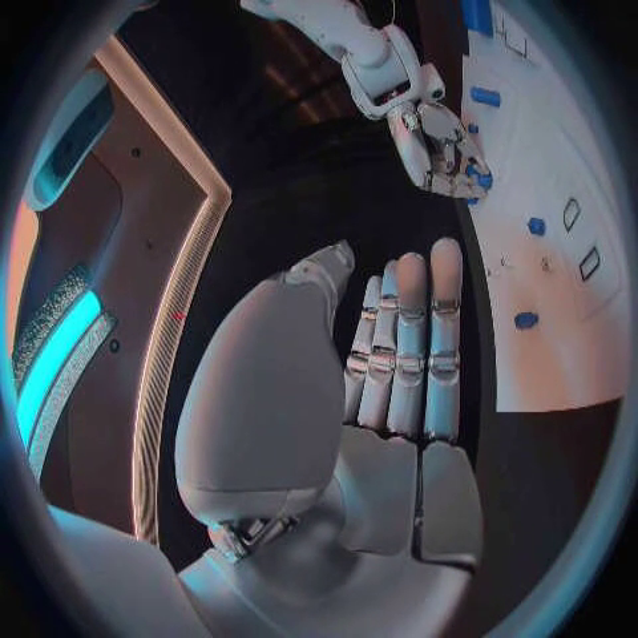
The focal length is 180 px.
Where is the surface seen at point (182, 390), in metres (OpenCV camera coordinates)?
(-0.842, 0.343, 0.866)

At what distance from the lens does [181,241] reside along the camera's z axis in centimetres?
104.8

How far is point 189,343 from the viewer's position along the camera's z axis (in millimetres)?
982

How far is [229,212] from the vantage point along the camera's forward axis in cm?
134.7

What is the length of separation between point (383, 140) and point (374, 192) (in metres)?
0.461

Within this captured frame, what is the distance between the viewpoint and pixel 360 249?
73.7cm

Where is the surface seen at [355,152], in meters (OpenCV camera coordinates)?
(0.214, -0.865, 0.969)

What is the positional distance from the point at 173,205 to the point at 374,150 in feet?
4.712

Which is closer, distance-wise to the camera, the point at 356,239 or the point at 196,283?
the point at 356,239

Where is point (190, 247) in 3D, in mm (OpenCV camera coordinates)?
(-978, -424, 1095)

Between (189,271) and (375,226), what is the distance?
1242 millimetres

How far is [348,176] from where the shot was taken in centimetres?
91.5

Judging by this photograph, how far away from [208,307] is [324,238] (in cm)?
79.9

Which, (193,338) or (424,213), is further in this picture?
(193,338)

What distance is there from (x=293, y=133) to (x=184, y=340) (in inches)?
55.63

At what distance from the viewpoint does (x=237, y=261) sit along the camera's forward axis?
3.419ft

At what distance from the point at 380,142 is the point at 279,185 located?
0.740 m

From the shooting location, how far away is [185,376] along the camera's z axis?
89.2 cm

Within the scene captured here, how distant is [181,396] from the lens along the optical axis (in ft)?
2.805

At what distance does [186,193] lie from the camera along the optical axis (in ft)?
3.514
